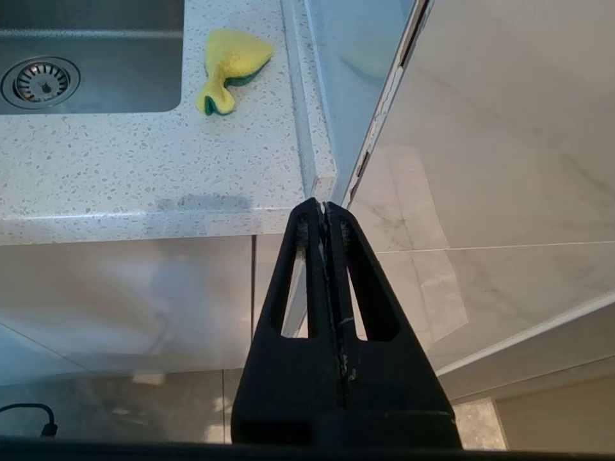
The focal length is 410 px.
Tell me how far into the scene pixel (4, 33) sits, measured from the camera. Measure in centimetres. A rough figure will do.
About 65 cm.

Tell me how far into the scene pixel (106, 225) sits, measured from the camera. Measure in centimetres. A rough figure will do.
About 28 cm.

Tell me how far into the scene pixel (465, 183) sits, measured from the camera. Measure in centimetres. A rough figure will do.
About 26 cm.

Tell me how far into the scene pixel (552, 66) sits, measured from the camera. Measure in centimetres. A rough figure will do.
About 19 cm.

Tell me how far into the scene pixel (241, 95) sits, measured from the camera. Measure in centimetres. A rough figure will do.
About 35 cm.

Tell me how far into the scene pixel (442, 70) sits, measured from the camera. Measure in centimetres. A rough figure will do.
About 19 cm.

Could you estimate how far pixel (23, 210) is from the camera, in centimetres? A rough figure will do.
About 27 cm.

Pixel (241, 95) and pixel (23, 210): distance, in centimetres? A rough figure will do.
About 19 cm.

